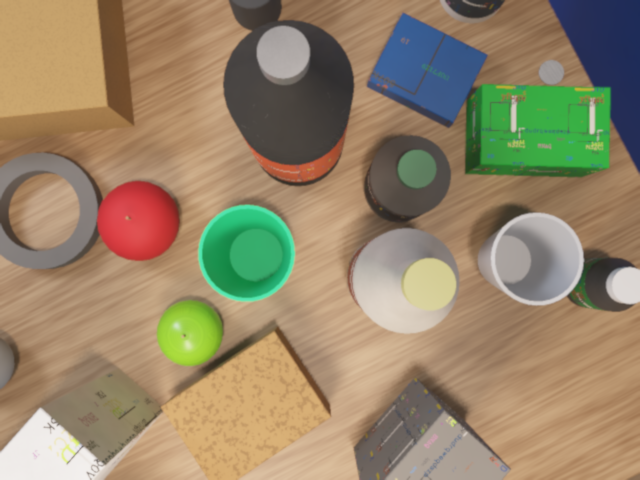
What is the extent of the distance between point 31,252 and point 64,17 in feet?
0.71

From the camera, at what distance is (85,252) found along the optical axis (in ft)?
2.42

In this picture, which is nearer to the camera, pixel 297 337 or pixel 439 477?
pixel 439 477

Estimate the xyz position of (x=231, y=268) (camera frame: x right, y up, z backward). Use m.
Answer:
(-0.084, -0.027, -0.732)

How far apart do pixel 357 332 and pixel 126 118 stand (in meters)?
0.30

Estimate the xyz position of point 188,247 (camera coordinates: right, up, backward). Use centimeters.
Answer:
(-12.7, -0.7, -74.5)

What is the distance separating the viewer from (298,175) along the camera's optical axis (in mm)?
658

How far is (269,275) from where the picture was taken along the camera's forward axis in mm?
740

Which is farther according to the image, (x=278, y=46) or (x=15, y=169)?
(x=15, y=169)

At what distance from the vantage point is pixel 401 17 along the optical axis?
2.374 ft

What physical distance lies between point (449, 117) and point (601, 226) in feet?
0.60

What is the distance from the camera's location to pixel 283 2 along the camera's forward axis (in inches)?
29.64

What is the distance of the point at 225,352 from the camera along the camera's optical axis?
2.431 feet

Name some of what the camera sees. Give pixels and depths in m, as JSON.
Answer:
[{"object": "bottle", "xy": [291, 99], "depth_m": 0.470}]

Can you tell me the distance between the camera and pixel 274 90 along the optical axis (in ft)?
1.52

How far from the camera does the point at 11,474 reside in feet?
1.74

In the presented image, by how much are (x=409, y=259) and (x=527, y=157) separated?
0.751ft

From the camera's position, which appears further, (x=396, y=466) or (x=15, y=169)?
(x=15, y=169)
